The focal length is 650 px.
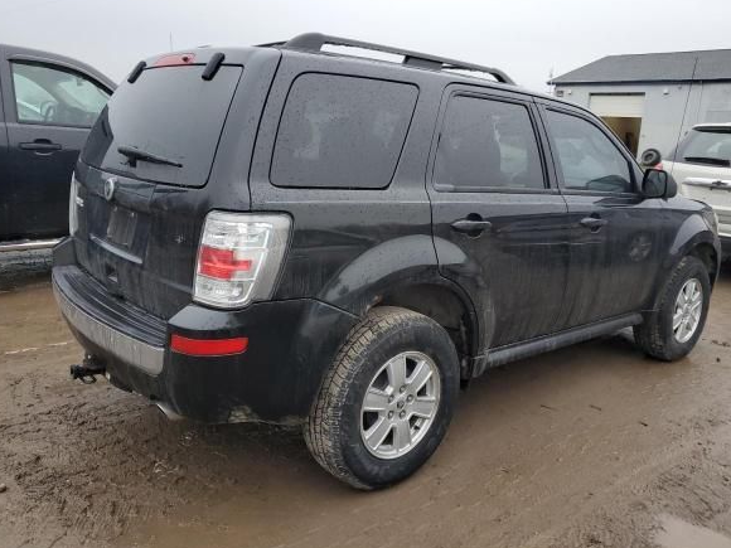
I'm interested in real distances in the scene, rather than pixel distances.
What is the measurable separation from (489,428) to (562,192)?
1335mm

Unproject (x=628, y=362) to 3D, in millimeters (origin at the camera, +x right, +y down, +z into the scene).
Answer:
(1857, 623, 4610)

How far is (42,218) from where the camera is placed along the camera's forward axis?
551cm

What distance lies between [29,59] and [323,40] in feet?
12.6

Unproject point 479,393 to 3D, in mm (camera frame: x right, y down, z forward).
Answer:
(689, 722, 3946)

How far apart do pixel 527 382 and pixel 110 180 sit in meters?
2.74

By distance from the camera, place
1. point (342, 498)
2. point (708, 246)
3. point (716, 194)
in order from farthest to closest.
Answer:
point (716, 194) → point (708, 246) → point (342, 498)

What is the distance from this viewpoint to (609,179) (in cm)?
393

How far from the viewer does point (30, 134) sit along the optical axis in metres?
5.33

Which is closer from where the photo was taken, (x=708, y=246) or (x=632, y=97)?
(x=708, y=246)

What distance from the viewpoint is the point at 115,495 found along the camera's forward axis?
274 centimetres

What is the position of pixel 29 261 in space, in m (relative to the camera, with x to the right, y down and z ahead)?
(-3.44, -0.13, 6.71)

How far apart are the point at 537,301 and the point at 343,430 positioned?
137cm

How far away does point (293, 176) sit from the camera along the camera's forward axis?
243cm

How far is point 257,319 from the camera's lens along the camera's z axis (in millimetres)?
2324

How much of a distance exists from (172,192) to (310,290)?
2.10 ft

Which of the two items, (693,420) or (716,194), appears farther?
(716,194)

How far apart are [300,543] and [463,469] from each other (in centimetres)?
91

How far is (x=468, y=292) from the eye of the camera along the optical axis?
3.00 meters

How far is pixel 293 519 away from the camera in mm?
2661

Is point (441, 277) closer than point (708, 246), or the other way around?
point (441, 277)

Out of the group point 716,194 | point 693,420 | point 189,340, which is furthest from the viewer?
point 716,194

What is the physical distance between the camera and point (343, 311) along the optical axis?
2.53 metres
